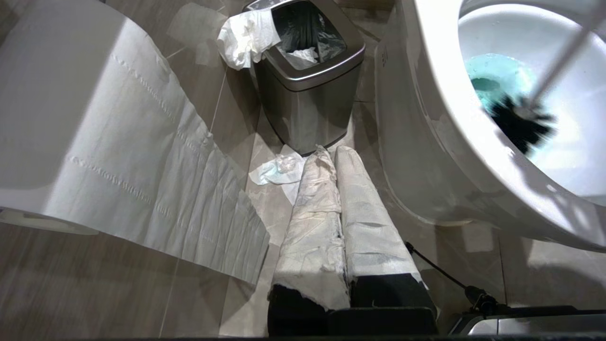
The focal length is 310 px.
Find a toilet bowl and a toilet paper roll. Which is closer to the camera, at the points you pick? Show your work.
Toilet bowl: at (464, 179), depth ≈ 38.1 cm
Toilet paper roll: at (114, 168), depth ≈ 16.0 cm
Depths: 16.0 < 38.1
Answer: toilet paper roll
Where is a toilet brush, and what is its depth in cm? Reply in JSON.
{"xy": [521, 119], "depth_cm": 55.7}
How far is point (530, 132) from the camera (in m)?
0.535
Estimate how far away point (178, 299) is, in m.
0.453
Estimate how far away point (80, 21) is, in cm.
14.7
